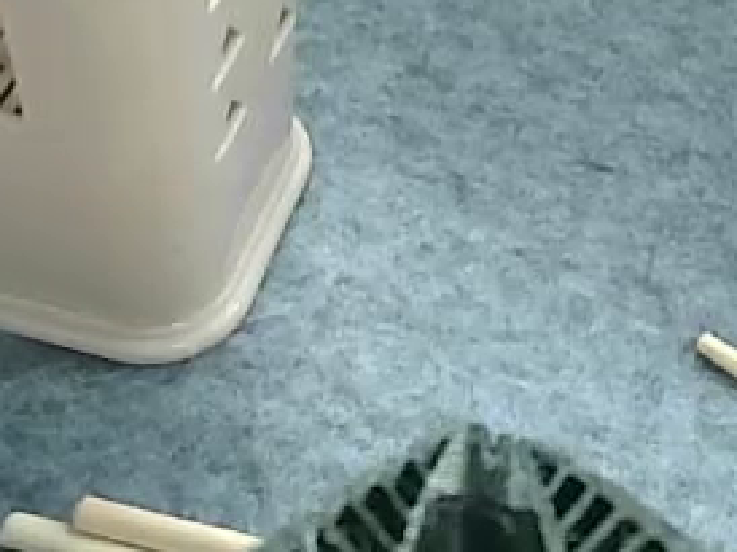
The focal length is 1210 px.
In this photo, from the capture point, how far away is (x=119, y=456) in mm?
221

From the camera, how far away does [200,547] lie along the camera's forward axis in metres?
0.20

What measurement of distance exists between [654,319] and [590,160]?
0.05m

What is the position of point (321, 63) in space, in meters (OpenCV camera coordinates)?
(-0.011, -0.050, 0.291)

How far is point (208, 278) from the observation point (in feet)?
0.75

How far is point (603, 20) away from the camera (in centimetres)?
30.9

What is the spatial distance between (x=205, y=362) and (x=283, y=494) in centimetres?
3.2

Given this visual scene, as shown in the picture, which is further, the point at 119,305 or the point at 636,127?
the point at 636,127

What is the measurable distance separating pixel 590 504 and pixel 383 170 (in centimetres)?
16.4

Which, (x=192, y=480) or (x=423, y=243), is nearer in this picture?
(x=192, y=480)

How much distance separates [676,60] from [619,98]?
23 millimetres

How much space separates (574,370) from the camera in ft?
0.78

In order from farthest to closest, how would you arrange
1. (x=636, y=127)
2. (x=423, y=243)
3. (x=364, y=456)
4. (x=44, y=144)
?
(x=636, y=127)
(x=423, y=243)
(x=364, y=456)
(x=44, y=144)

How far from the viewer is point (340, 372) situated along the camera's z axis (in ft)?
0.77

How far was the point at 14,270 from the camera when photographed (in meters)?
0.23

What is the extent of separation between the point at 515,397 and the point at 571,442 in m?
0.01

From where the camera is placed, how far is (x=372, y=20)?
302 mm

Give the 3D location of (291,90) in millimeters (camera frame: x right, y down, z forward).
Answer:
(-15, -36, 242)

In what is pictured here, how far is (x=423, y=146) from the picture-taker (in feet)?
0.90

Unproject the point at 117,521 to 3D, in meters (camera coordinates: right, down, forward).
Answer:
(-0.039, 0.039, 0.205)

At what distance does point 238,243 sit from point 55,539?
60mm

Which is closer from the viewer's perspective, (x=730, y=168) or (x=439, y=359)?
(x=439, y=359)

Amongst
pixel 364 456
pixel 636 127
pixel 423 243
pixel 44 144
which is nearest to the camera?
pixel 44 144
